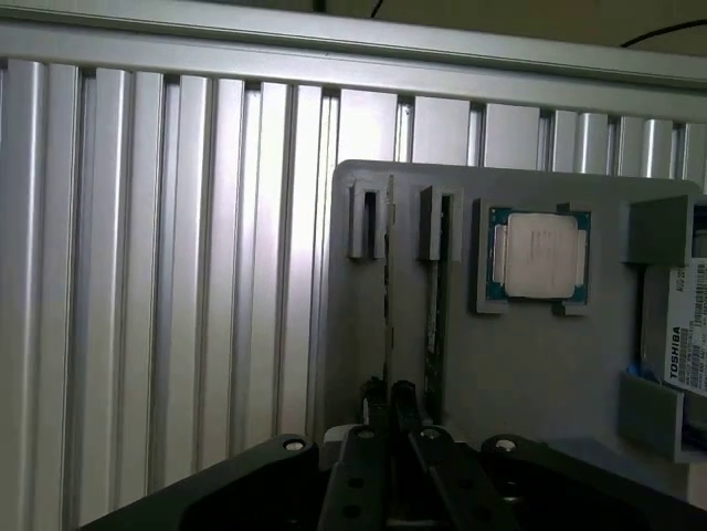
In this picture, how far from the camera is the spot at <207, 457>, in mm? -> Maybe 222 mm.
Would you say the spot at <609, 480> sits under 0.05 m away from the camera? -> no
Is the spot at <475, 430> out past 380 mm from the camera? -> no
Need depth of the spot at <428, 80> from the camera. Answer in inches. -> That's 9.0 in.
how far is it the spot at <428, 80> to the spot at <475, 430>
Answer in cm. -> roughly 18.5 cm
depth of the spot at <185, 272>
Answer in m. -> I'd estimate 0.220 m.
